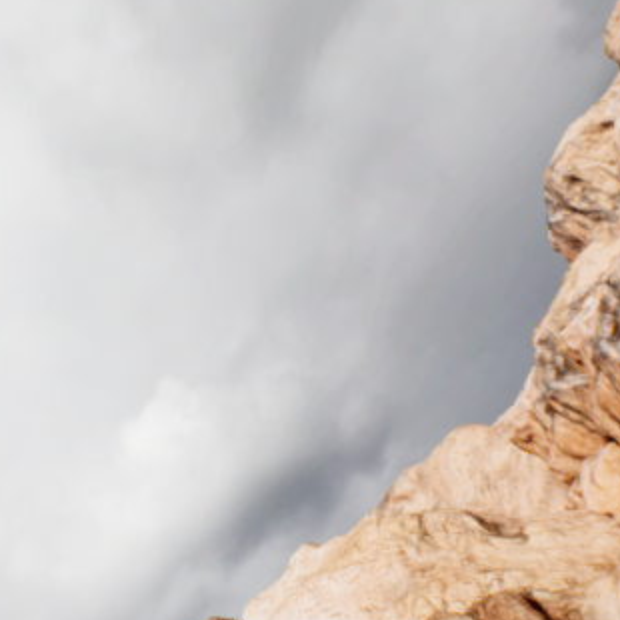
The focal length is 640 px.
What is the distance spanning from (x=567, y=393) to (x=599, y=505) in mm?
9342

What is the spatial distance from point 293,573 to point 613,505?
28987mm

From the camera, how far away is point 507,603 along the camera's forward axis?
83.6 feet

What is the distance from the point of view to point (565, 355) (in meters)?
57.1

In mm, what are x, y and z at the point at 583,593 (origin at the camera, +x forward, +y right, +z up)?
(26265, 10285, -10945)

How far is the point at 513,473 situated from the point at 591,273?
23.3 metres

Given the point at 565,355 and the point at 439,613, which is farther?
the point at 565,355

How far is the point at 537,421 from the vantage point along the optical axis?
2533 inches

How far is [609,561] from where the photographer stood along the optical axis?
31346mm

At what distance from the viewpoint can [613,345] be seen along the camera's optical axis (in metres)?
45.1

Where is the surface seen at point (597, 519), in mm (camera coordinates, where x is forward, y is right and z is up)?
(36200, 14876, -11114)

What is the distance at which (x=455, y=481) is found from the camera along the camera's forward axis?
265ft

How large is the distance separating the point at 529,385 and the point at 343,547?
34.4 meters

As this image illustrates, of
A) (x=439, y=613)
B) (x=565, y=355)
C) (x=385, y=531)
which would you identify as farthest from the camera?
(x=565, y=355)

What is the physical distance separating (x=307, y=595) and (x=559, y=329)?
34.7 metres

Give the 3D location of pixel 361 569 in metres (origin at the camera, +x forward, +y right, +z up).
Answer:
(34.94, 2.47, -13.91)

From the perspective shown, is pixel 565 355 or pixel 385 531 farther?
pixel 565 355

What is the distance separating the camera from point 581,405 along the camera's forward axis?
57557 mm

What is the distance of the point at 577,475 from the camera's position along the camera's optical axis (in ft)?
202

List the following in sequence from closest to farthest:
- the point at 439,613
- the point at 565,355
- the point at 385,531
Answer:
the point at 439,613, the point at 385,531, the point at 565,355

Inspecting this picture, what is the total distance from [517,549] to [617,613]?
8.09m

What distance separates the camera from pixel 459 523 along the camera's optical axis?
34840 millimetres
